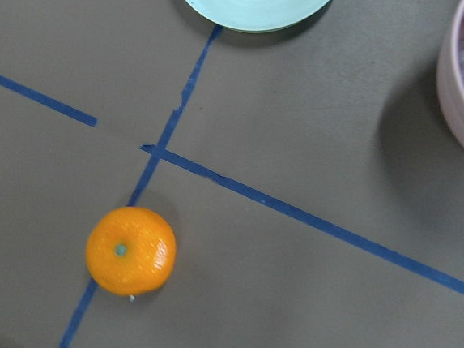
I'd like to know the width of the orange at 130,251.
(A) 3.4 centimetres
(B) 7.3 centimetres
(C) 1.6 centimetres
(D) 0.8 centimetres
(B)
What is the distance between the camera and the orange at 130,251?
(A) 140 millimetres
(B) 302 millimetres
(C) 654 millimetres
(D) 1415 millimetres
(B)
